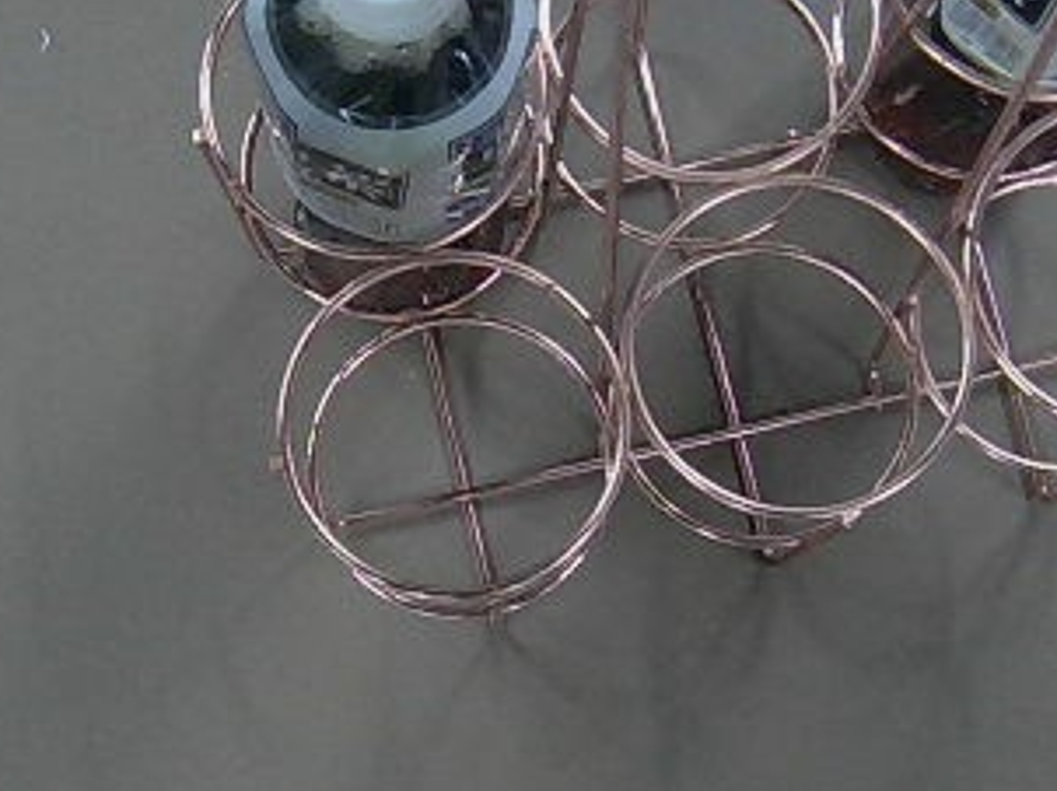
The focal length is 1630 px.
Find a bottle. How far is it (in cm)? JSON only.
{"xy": [386, 15], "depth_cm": 30.8}
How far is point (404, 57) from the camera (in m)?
0.325
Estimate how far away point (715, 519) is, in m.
0.507
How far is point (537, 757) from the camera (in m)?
0.497
